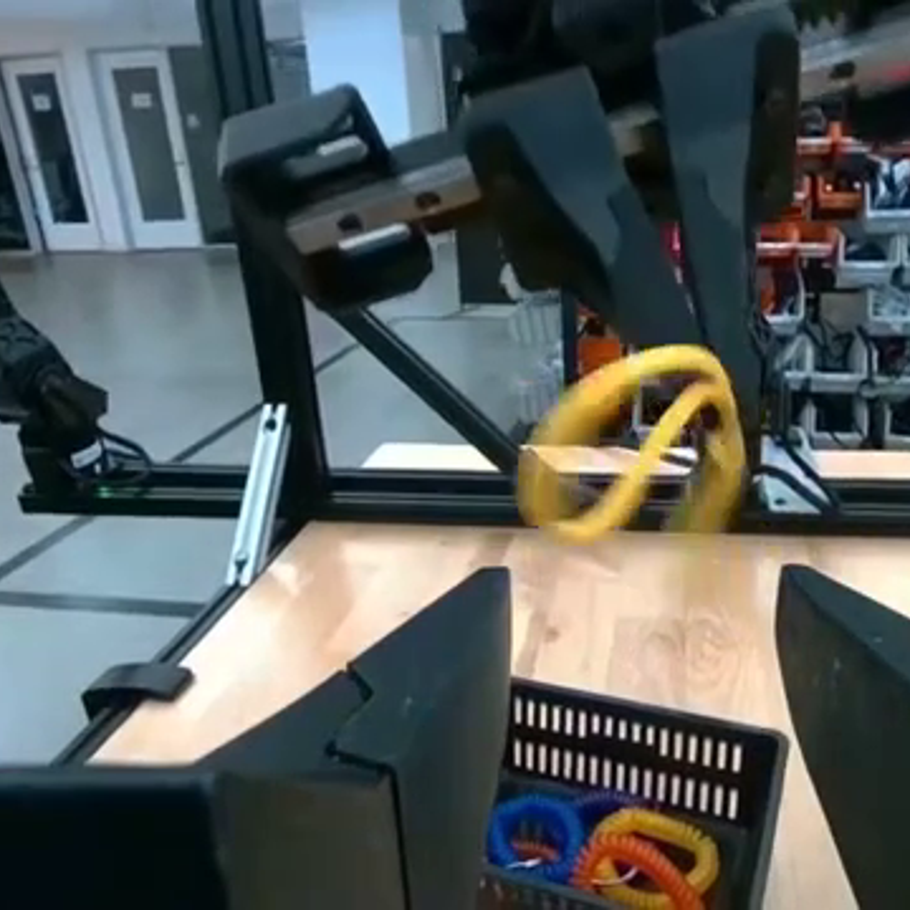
Input: Calculate the tool-frame translation, excluding approach, that aligns the gripper with the black basket near (691, 762). (Unit: cm)
Output: right by 5.0 / down by 21.5
Input: How far ahead, along the approach direction, is the black basket near (691, 762) from the gripper fingers, in cm? Leave out the unit.
Output: 21.7
